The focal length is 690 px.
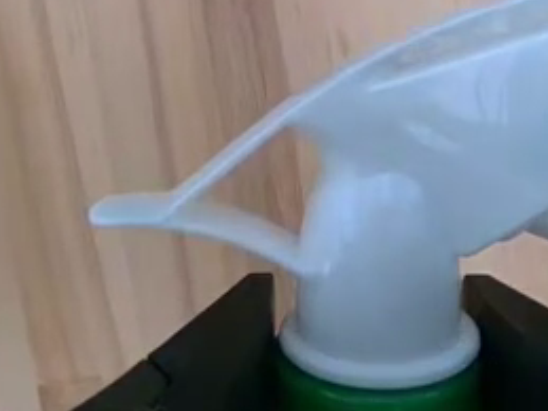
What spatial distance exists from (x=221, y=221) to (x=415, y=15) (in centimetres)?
19.3

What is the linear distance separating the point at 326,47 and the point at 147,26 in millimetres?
70

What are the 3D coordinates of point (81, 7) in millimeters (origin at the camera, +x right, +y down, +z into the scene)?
(-74, -77, 268)

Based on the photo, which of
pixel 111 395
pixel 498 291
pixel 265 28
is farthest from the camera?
pixel 265 28

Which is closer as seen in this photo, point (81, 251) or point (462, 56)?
point (462, 56)

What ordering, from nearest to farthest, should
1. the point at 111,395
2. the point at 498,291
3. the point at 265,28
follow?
the point at 111,395
the point at 498,291
the point at 265,28

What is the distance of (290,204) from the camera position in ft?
0.878

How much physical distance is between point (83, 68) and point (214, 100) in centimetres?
5.3

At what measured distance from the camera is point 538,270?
263 mm

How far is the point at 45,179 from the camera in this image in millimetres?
274

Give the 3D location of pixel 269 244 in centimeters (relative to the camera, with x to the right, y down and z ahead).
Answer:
(0.0, 0.5, 9.0)

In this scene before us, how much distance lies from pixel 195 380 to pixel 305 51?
0.207 m

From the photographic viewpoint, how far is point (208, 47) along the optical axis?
10.45 inches

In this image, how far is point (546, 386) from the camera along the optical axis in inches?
2.86

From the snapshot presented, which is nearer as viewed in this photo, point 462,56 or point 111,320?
point 462,56

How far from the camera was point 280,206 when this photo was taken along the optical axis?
268mm

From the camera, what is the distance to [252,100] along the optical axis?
0.266 metres

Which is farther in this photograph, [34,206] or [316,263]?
[34,206]

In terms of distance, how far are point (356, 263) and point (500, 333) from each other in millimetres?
20

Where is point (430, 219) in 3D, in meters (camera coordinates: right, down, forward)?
(0.019, 0.002, 0.083)

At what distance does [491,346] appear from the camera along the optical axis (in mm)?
88

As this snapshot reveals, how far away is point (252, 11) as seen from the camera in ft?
0.863
